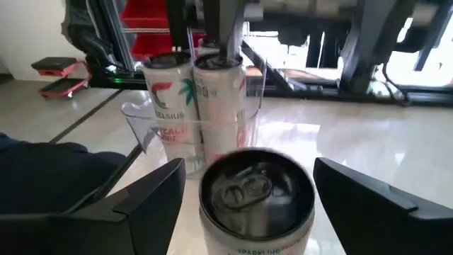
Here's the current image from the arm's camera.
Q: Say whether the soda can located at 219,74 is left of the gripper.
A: Yep.
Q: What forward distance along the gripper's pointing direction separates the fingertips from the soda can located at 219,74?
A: Something like 5.1 inches.
